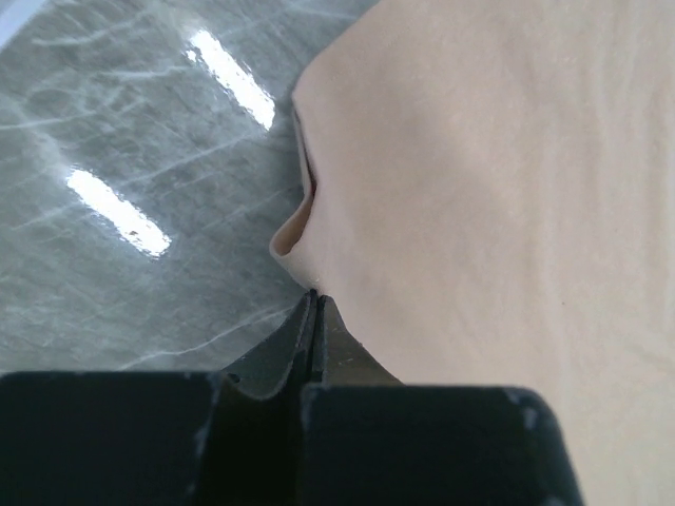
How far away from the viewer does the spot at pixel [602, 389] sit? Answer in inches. Around 14.5 inches.
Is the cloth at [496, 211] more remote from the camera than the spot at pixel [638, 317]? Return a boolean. False
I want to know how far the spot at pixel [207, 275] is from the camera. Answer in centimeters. Around 24.5 centimeters.
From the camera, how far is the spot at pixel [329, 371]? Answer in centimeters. Around 8.0 centimeters.
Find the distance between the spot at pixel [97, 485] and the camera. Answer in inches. Around 1.1 inches.
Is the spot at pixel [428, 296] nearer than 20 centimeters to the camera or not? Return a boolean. False
